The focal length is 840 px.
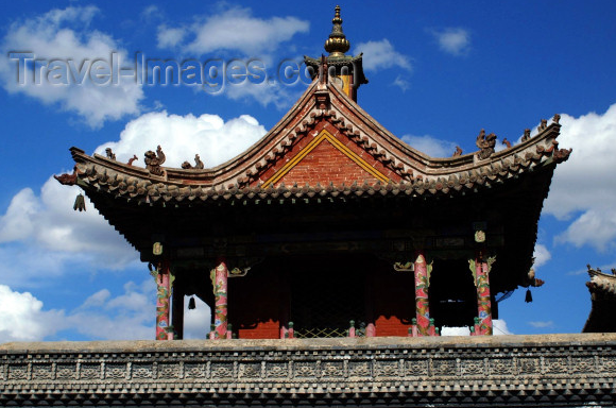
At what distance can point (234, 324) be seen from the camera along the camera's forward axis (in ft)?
71.3

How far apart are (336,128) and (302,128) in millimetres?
931

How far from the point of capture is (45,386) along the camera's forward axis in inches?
641

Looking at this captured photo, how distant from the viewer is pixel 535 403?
15.5m

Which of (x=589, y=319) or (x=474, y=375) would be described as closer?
(x=474, y=375)

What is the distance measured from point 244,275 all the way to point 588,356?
8.65 metres

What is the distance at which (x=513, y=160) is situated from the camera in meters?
19.1

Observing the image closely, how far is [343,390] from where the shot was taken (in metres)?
15.5

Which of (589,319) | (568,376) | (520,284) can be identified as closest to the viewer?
(568,376)

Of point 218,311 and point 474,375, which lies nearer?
point 474,375

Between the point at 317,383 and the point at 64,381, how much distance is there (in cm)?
489

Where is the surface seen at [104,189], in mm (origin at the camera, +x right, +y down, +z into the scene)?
(-4627, -327, 19249)

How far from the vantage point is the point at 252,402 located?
1579 cm

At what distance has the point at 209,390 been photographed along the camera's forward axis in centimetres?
1581

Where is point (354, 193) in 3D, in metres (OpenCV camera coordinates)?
(1.05, -0.23, 19.08)

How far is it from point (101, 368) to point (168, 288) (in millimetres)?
4469

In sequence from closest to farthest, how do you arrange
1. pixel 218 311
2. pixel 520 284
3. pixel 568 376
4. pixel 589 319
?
pixel 568 376, pixel 218 311, pixel 520 284, pixel 589 319

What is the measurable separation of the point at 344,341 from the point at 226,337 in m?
4.27

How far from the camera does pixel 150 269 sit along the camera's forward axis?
71.6ft

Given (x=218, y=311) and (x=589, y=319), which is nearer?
(x=218, y=311)

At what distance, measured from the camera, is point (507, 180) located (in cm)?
1871

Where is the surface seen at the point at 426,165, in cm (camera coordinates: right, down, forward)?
(304, -99, 2159)

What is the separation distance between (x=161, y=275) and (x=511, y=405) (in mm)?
9185
